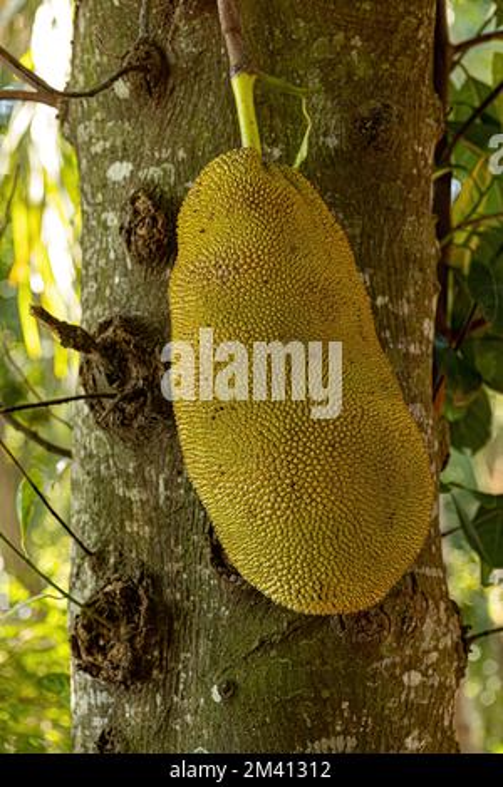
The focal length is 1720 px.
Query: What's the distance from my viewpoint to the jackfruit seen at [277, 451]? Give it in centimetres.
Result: Around 145.7 cm.
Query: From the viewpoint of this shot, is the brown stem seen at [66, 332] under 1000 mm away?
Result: No.
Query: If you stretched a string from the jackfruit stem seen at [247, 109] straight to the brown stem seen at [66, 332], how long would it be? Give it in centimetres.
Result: Around 27.0 cm.
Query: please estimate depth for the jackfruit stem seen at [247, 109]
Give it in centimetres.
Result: Around 154.8 cm.
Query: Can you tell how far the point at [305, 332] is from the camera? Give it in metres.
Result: Around 1.493 m.
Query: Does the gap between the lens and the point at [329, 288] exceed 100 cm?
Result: Yes.
